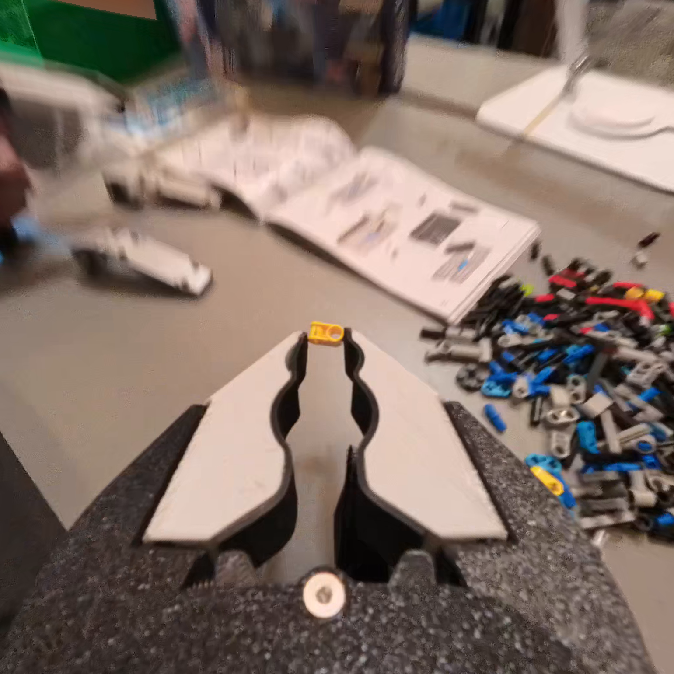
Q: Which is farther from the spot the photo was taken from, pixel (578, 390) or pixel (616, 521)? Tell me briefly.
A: Looks like pixel (578, 390).
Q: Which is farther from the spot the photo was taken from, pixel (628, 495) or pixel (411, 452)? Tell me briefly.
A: Looks like pixel (628, 495).
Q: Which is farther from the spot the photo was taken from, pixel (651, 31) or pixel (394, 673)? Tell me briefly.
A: Looks like pixel (651, 31).
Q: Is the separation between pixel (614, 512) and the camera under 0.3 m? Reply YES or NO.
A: YES
